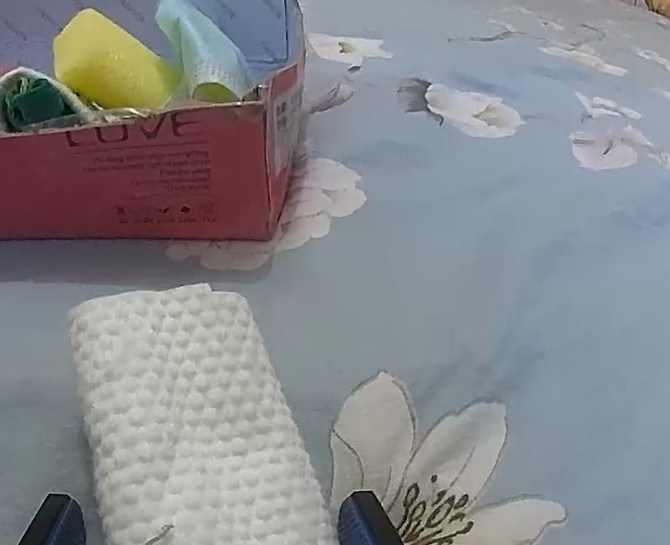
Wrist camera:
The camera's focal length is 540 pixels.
The point at (x=227, y=139) sits 16.1 centimetres from the camera.
The point at (x=553, y=35) sits 56.7 centimetres from the camera.
The point at (x=215, y=346) sits 11.5 centimetres from the camera.
The point at (x=336, y=393) sits 13.0 centimetres from the camera.
The point at (x=437, y=83) sits 28.9 centimetres from the camera.
The point at (x=625, y=207) sits 20.9 centimetres from the camera.
